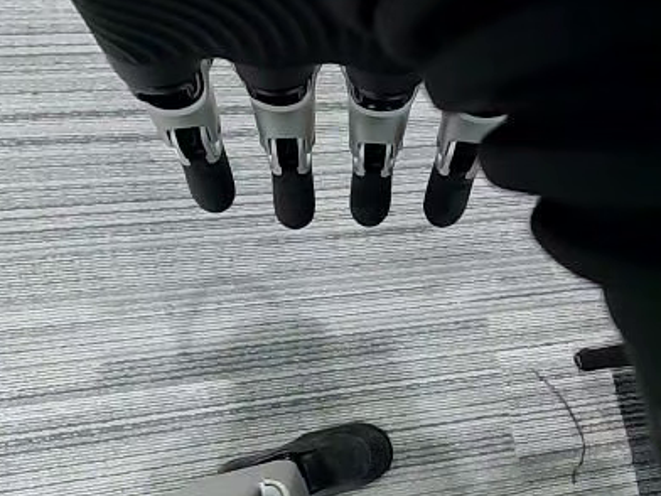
the surface at column 577, row 479 depth from viewpoint:
55.3 cm
the surface at column 567, row 152 observed depth:
6.2 cm
distance from camera to the surface at column 277, row 398:
54.2 cm
3D distance between the surface at column 567, row 152 and the surface at column 102, row 471:
55.6 cm
larger camera distance the surface at column 245, row 407 or the surface at column 198, row 144:
The surface at column 245, row 407
